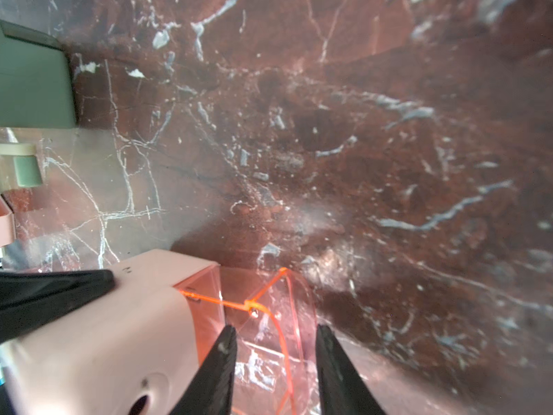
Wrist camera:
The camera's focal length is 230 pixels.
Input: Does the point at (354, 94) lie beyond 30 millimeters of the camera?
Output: yes
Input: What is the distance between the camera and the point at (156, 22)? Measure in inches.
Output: That's 4.6 inches.
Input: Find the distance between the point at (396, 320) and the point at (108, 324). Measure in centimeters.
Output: It comes to 10.5 centimeters.
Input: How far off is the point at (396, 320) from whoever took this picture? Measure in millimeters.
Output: Its depth is about 91 millimeters.
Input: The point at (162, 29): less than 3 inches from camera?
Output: no
